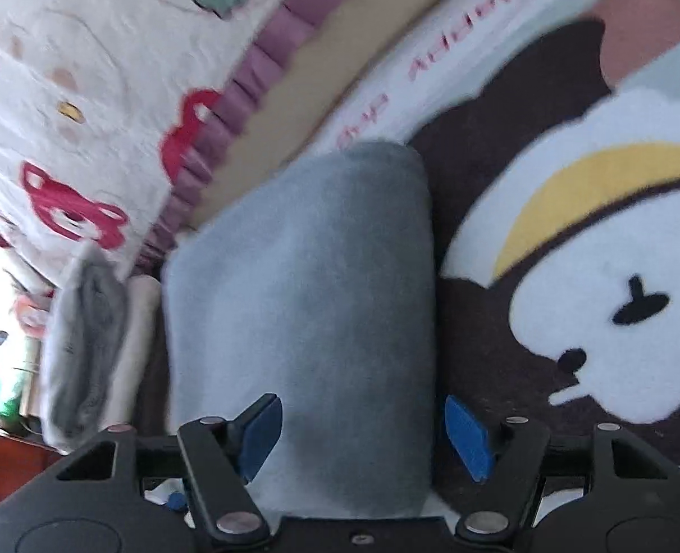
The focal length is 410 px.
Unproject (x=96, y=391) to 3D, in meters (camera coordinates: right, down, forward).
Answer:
(-0.340, 0.151, 0.499)

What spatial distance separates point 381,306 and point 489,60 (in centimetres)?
18.9

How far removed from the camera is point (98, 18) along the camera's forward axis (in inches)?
13.63

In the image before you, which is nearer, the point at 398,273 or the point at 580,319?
the point at 580,319

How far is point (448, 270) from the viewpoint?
0.723ft

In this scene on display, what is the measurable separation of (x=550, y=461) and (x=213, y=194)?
0.601 m

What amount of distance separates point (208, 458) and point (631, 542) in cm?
7.7

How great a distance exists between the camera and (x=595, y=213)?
0.497 feet

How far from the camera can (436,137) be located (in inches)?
10.62

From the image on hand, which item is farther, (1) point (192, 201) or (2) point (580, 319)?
(1) point (192, 201)

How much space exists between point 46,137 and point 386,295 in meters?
0.609

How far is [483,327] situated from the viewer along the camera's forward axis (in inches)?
7.41

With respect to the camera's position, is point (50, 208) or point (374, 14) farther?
point (50, 208)

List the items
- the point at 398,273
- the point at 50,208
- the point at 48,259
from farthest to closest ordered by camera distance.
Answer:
the point at 48,259
the point at 50,208
the point at 398,273

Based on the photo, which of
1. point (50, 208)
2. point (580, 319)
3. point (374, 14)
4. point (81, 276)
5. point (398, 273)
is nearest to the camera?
point (580, 319)

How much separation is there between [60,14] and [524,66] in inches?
19.02

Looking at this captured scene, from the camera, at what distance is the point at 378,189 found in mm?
198

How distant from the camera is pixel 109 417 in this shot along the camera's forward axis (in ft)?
1.619

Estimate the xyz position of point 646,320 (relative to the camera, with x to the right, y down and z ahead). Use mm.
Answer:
(108, 14, 120)

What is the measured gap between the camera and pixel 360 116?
38.7 centimetres

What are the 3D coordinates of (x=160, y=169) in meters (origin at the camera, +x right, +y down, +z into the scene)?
(-0.258, -0.157, 0.556)

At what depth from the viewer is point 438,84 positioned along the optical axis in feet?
0.941

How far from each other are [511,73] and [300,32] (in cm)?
24.6
